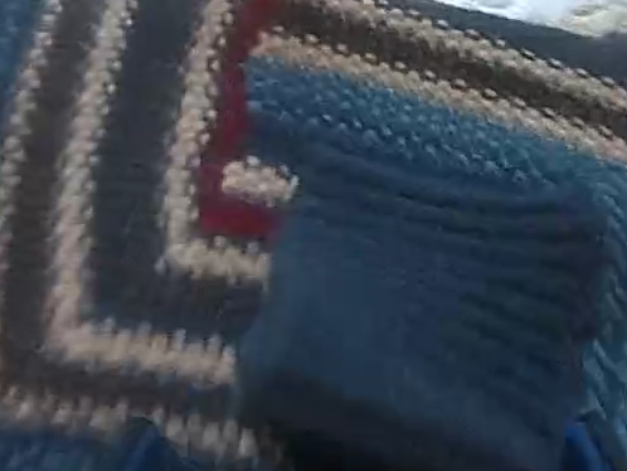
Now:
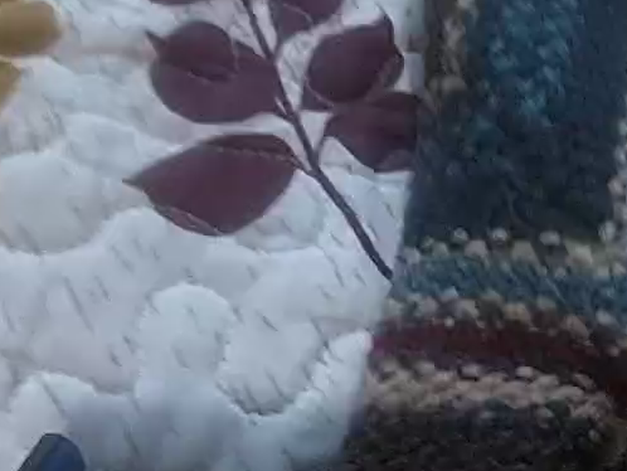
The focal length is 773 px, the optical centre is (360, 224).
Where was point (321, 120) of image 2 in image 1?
out of view
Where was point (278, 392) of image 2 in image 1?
out of view
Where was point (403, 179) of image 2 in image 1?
out of view
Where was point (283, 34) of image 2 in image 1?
out of view
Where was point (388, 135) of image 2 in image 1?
out of view
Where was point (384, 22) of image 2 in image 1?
out of view
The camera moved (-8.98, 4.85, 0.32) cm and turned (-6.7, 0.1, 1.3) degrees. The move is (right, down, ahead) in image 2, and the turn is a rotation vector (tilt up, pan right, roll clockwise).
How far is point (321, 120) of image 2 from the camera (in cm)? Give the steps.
In image 1: out of view, so can't triangulate
Depth ≈ 15.5 cm
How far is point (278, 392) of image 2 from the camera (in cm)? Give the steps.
In image 1: out of view, so can't triangulate
Depth ≈ 13.4 cm
